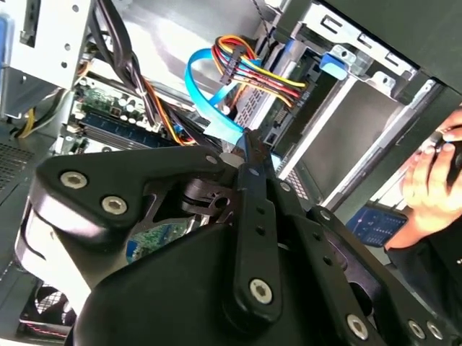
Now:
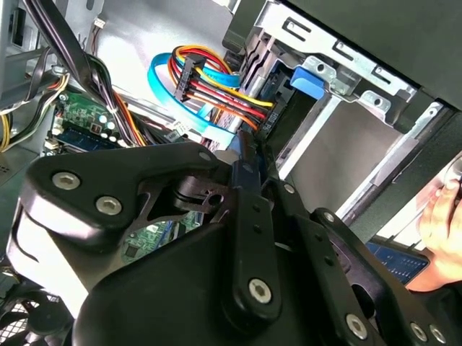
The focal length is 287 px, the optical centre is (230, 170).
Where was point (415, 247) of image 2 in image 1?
[396, 207]
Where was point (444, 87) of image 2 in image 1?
[438, 68]
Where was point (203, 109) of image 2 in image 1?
[221, 90]
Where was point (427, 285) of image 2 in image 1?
[406, 240]
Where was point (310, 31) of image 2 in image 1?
[341, 26]
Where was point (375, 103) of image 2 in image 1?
[383, 81]
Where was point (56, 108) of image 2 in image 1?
[78, 93]
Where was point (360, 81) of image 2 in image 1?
[372, 64]
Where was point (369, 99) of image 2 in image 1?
[378, 79]
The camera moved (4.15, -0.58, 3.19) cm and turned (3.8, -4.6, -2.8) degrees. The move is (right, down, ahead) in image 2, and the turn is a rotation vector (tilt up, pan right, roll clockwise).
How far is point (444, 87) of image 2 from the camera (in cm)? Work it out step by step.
Match in image 1: (438, 68)
Lens distortion: small
With the camera's turn undone = (438, 68) rotated by (-3.8, 4.6, 2.8) degrees = (475, 94)
Disparity in x = 475 - 444 = 31 px
Pixels from centre = 475 - 230 = 245 px
Depth = (focal length * move right - pixels from centre * move ahead) / disparity = (287 * 4.15 - 245 * 3.19) / 31 = (1191.05 - 781.55) / 31 = 409.5 / 31 = 13.2 cm
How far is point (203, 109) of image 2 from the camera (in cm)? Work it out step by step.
Match in image 1: (221, 90)
Lens distortion: small
With the camera's turn undone = (221, 90) rotated by (-3.8, 4.6, 2.8) degrees = (247, 110)
Disparity in x = 247 - 203 = 44 px
Pixels from centre = 247 - 230 = 17 px
Depth = (focal length * move right - pixels from centre * move ahead) / disparity = (287 * 4.15 - 17 * 3.19) / 44 = (1191.05 - 54.23) / 44 = 1136.82 / 44 = 25.8 cm
